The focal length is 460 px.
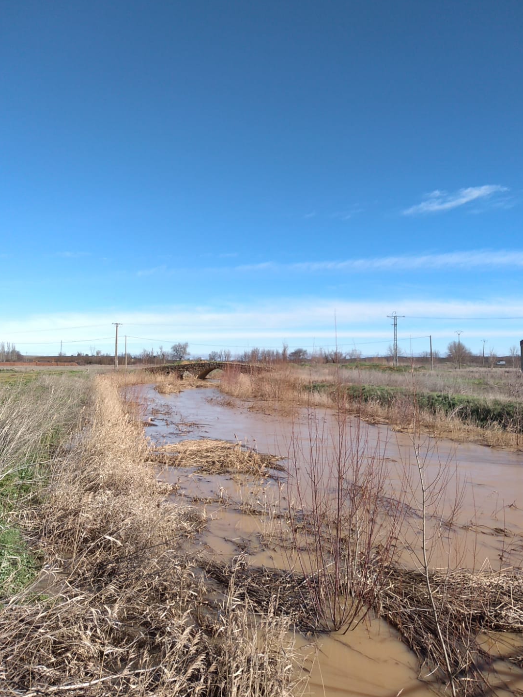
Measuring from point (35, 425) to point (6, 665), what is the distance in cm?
550

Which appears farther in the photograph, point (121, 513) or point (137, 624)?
point (121, 513)

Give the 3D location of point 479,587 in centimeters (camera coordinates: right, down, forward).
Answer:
(189, 208, 404)

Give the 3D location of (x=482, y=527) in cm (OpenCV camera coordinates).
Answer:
(305, 248, 642)

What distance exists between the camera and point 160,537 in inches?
191

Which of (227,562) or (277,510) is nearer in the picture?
(227,562)

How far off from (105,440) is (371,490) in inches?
223

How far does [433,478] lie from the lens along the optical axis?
30.4 feet

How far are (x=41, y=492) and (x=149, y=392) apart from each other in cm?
2869

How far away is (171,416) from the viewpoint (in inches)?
791

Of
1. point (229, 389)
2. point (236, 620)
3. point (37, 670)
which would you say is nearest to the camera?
point (37, 670)

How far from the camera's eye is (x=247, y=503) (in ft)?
23.2

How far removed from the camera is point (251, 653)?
2.89m

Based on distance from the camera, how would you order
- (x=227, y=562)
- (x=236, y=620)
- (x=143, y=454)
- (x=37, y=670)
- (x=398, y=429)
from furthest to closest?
(x=398, y=429), (x=143, y=454), (x=227, y=562), (x=236, y=620), (x=37, y=670)

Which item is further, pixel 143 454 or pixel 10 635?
pixel 143 454

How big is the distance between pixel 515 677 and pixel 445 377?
28915mm

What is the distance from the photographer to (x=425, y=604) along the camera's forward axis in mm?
3928

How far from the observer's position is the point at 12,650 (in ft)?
9.37

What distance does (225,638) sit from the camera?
10.4 ft

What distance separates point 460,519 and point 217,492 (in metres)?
3.82

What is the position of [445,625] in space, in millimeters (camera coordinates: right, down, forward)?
(1416, 2134, 3604)

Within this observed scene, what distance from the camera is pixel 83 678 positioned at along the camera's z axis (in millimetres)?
2693

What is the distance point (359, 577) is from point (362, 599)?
166 millimetres
